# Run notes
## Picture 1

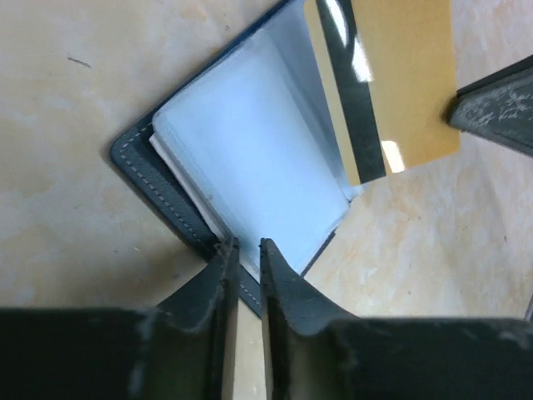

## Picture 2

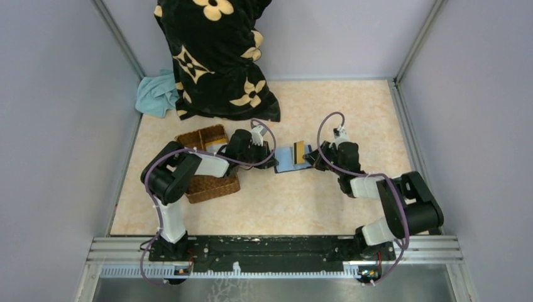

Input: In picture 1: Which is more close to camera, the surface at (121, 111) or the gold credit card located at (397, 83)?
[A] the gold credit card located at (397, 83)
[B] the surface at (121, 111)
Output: B
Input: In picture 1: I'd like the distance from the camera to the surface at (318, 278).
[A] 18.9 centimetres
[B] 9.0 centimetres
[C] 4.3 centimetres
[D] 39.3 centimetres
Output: A
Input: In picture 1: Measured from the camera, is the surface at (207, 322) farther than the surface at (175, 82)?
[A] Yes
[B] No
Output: B
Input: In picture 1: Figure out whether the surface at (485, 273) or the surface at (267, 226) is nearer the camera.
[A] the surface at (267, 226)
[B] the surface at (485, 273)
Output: A
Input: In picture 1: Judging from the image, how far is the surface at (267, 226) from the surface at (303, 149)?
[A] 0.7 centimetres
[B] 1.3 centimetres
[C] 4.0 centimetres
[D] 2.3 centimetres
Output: C
